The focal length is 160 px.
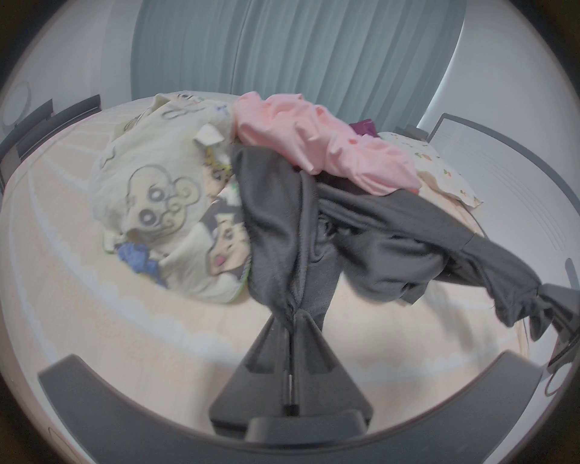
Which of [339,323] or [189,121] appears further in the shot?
[339,323]

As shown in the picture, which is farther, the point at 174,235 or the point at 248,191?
the point at 248,191

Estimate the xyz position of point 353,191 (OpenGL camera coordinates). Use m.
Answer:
(0.064, 0.040, -0.146)

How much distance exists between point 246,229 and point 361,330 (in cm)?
10.8

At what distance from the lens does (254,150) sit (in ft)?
0.35

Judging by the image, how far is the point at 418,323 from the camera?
0.11 metres

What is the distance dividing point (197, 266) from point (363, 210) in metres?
0.12

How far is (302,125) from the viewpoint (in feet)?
0.42

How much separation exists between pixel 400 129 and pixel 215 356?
5.832 ft

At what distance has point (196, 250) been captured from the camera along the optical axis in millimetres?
68

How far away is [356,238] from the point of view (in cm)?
11.2

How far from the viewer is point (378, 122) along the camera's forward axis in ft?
3.68

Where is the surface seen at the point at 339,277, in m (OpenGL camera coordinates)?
(0.039, -0.036, -0.117)

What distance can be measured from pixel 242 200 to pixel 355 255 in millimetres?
87

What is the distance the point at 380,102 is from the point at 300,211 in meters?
1.60

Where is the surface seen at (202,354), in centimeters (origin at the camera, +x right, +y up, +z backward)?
(-4.8, -6.8, -6.6)

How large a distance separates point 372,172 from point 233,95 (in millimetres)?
1255

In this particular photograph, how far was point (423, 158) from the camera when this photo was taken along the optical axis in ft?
1.56

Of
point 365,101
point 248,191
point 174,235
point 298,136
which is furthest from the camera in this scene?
point 365,101

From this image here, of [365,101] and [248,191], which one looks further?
[365,101]

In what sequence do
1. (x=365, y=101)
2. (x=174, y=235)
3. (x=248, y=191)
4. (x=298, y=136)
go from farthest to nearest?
(x=365, y=101)
(x=298, y=136)
(x=248, y=191)
(x=174, y=235)

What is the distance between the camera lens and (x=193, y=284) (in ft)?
0.24

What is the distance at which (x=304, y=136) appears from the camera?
0.13m
